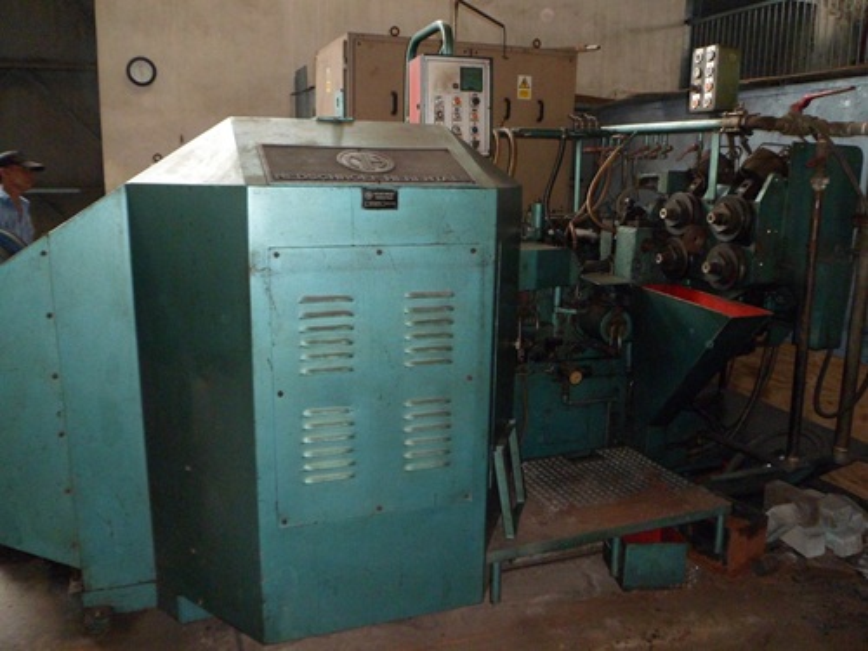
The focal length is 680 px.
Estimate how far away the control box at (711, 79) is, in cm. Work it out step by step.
Edges: (714, 44), (714, 113)
True size ≈ 29.9 cm
Apparent size = 113 − 44 = 69 px
Distance = focal length × true size / apparent size = 680 × 29.9 / 69 = 294.7 cm
